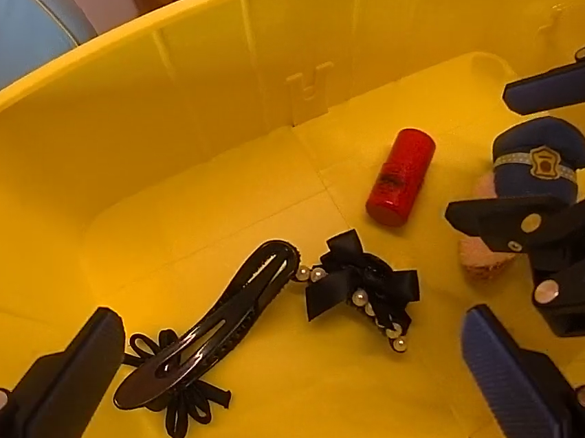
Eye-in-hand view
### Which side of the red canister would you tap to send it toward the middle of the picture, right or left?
Right

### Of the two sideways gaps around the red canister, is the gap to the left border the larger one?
Yes

